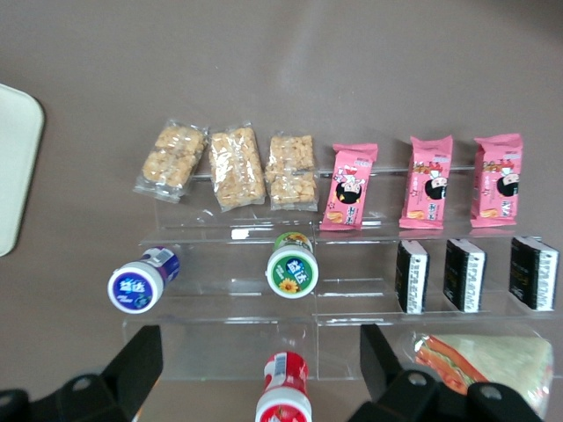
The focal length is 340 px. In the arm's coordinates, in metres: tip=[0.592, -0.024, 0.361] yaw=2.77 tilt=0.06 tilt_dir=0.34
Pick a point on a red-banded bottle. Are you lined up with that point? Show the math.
Red-banded bottle: pixel (285, 400)
Where the gripper would land: (290, 206)
Gap right in the picture ≈ -0.001 m
Gap up in the picture ≈ -0.152 m
Picture right, in the arm's axes = (cos(yaw), sin(yaw)) = (cos(2.77), sin(2.77)) = (-0.932, 0.363)
Picture up, in the arm's axes = (-sin(yaw), cos(yaw)) = (-0.363, -0.932)
Move = gap right × picture right + gap up × picture up = -0.001 × (-0.932, 0.363) + (-0.152) × (-0.363, -0.932) = (0.056, 0.141) m
New position = tip + move = (0.592, -0.024) + (0.056, 0.141) = (0.648, 0.117) m
Distance to move = √(0.056² + 0.141²) = 0.152 m
Lined up (within 0.02 m)? 0.152 ≥ 0.02, so no
